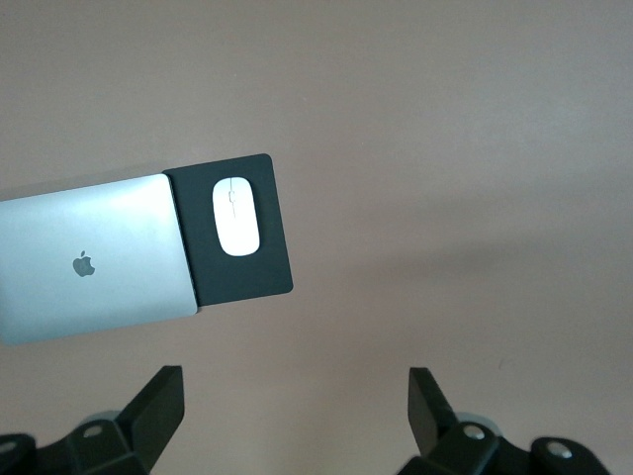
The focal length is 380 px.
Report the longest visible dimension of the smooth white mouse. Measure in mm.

114 millimetres

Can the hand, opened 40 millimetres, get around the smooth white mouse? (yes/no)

no

